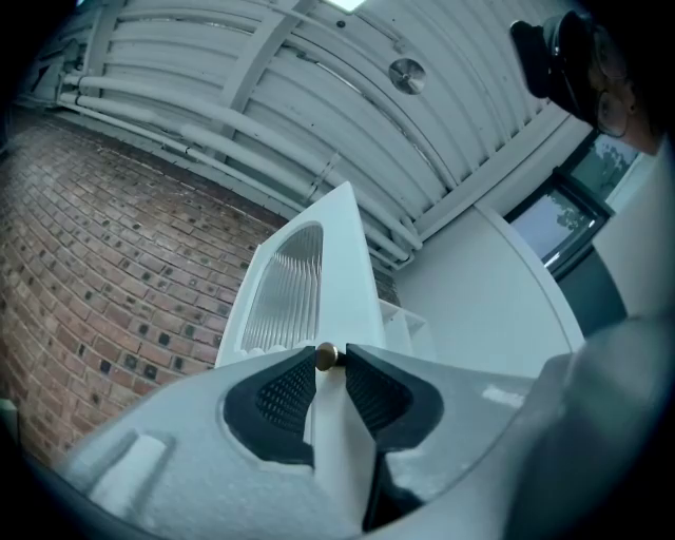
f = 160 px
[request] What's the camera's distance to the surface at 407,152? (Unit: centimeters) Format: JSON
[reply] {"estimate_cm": 105.4}
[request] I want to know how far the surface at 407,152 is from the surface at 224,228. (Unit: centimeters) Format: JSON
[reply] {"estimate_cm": 140.3}
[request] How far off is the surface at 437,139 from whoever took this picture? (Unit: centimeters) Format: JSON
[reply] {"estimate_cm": 93.7}
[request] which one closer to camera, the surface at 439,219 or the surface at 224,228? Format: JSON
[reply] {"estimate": "surface at 224,228"}
